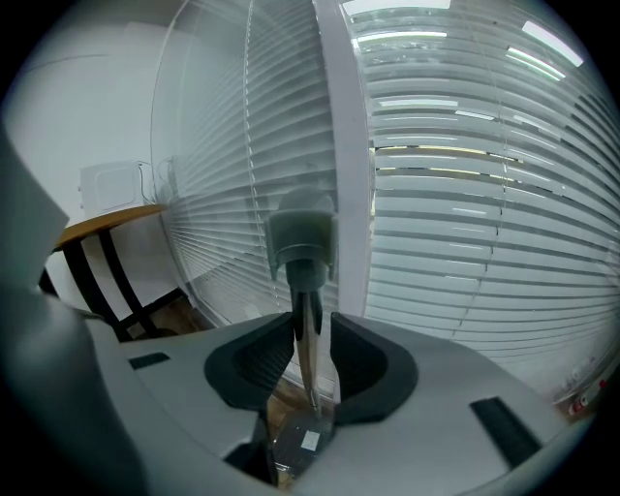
How much farther off is pixel [238, 284] than pixel [298, 326] (centimeters)? Leave out the unit. -> 27.3
Camera-to-pixel [194, 139] range (centimeters)? Leave out the unit. -> 26.8
Which object lies further away from the lens, pixel [235, 227] or pixel [345, 163]? -> pixel [235, 227]
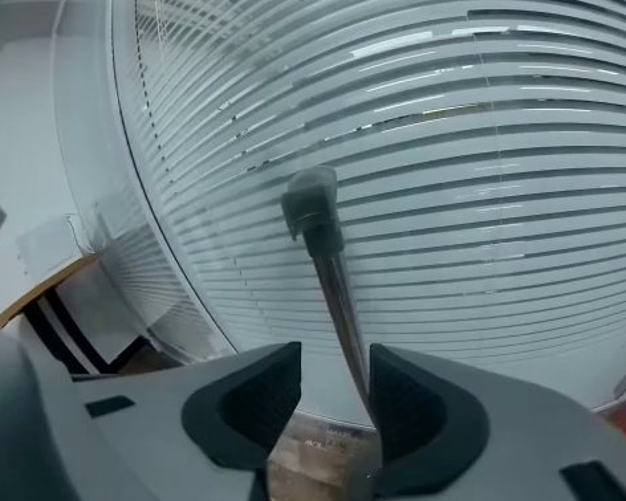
How much farther off is pixel [196, 247] than pixel [190, 127] (centimeters)? Leave out the unit. -> 11.0
Camera-to-pixel [508, 249] range (centimeters)? Leave out the unit. -> 14.7
Which object lies further away from the lens, pixel [268, 233] or pixel [425, 294]? -> pixel [268, 233]
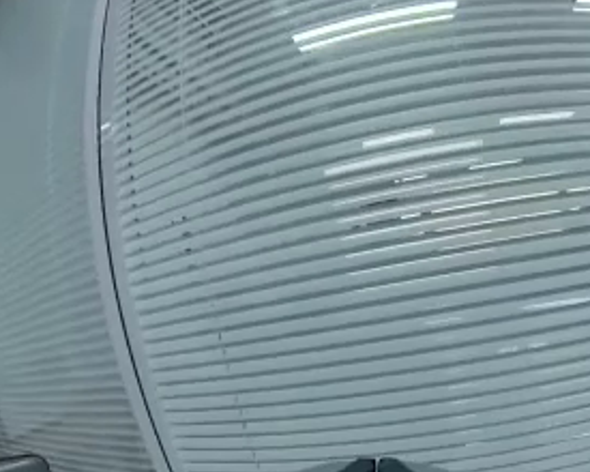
Camera-to-pixel [198, 189] range (centimeters)? Leave out the unit. -> 40.0
Which object lies further away from the lens, pixel [464, 168] or pixel [159, 385]? -> pixel [159, 385]
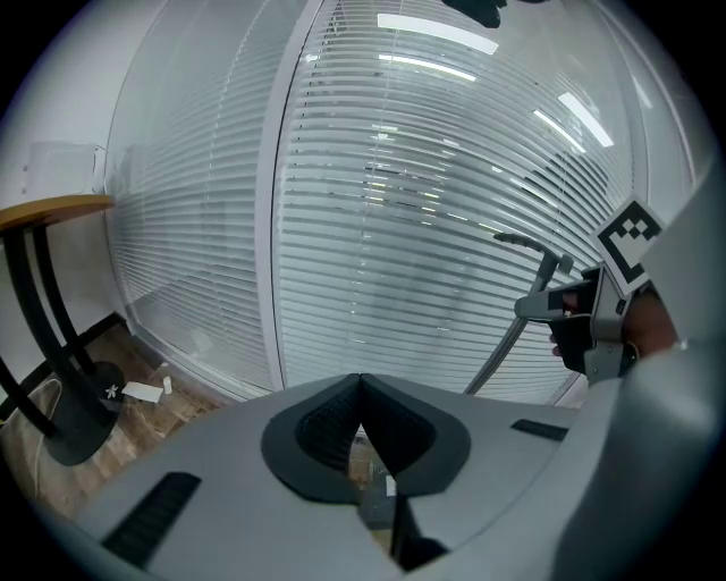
Camera-to-pixel [388, 243] range (centimeters)? Leave out the unit. -> 26.9
Which object lies further away from the lens, pixel [255, 284] or pixel [205, 326]? -> pixel [205, 326]
